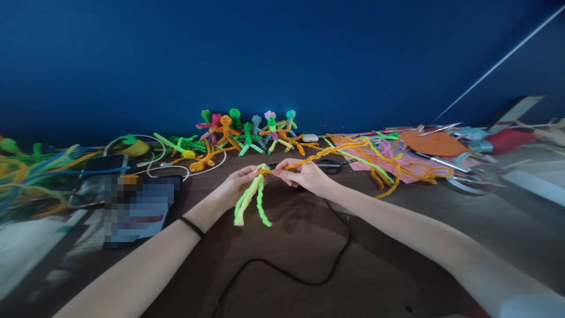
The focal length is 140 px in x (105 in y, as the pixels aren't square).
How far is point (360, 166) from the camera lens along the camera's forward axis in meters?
0.380

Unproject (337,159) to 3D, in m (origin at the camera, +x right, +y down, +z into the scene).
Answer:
(0.169, -0.003, 0.396)

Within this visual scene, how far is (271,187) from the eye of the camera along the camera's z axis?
31.5 centimetres

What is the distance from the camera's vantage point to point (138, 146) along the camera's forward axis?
1.193 ft

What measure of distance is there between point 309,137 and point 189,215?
0.411 meters

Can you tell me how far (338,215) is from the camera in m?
0.263

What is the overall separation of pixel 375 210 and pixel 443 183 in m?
0.281

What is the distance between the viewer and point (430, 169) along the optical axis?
1.030 ft

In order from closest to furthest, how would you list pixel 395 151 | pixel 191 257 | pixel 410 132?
pixel 191 257 < pixel 395 151 < pixel 410 132

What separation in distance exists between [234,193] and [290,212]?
0.376 ft

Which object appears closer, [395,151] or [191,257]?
[191,257]

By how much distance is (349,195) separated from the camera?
0.218 metres

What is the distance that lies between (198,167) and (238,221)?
0.219 metres

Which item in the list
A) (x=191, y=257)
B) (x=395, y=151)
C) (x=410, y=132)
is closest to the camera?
(x=191, y=257)

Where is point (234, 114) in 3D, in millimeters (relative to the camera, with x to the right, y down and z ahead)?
(-112, -162, 370)

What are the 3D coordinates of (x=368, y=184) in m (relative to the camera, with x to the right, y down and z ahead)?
(0.215, 0.074, 0.331)

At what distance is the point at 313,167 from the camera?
0.239 m

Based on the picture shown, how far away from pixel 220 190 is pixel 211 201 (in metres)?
0.026

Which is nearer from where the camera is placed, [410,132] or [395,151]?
[395,151]

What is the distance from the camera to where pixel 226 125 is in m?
0.374

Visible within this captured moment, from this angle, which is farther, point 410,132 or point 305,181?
point 410,132

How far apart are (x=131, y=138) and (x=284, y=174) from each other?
0.408 meters

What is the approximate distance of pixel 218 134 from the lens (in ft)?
1.426
